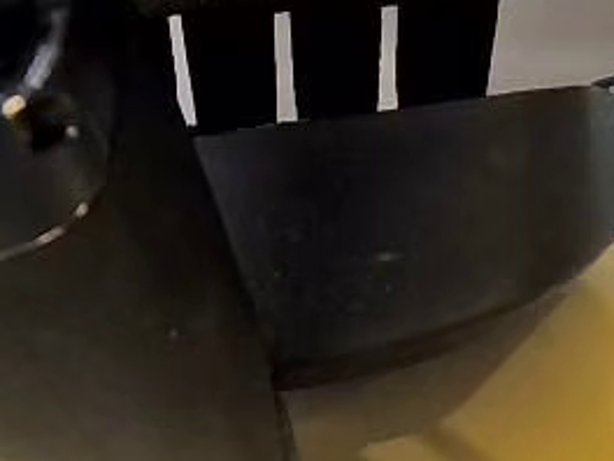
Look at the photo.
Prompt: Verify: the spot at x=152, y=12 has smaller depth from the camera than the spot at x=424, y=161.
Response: Yes.

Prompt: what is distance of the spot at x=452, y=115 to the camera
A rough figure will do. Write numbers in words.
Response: Ten centimetres.

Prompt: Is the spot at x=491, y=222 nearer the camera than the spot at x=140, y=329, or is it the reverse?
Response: The spot at x=140, y=329.

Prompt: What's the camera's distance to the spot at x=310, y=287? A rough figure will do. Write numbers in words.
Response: Ten centimetres.

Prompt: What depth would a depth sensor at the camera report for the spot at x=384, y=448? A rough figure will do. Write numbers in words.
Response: Fifteen centimetres.

